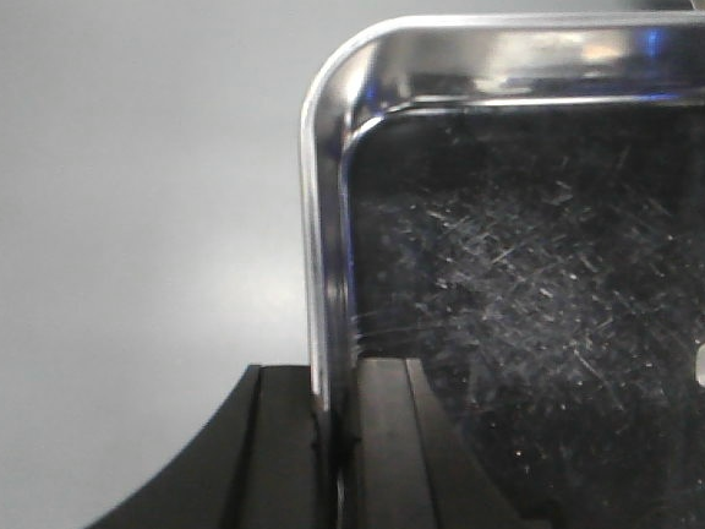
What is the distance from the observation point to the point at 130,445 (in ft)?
3.753

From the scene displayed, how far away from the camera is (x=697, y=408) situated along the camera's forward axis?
16.2 cm

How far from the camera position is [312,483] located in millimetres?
87

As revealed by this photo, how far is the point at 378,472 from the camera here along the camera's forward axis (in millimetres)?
85

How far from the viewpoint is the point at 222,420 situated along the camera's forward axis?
0.095 metres

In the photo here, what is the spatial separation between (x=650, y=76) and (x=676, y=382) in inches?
3.41

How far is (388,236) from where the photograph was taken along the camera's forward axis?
153mm

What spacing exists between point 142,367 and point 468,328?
1.112m

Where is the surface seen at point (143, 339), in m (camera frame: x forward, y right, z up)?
(1.179, -0.406, -0.146)

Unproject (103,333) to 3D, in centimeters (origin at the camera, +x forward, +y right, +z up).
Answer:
(116.1, -47.8, -13.2)

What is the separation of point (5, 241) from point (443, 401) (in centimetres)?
129.4

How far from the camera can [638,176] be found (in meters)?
0.166

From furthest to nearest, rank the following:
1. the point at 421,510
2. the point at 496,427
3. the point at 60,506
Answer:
1. the point at 60,506
2. the point at 496,427
3. the point at 421,510

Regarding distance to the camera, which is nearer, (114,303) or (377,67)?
(377,67)

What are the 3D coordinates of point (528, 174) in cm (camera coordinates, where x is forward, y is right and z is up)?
(16.1, 4.6, 2.4)

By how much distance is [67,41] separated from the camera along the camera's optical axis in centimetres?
141.9

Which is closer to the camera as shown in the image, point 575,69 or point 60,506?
point 575,69

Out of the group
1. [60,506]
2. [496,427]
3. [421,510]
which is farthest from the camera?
[60,506]

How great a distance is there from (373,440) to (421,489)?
0.012m

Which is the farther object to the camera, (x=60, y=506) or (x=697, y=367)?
(x=60, y=506)

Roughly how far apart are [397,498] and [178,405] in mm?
1185

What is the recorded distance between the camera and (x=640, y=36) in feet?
0.565

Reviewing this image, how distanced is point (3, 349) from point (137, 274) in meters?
0.274
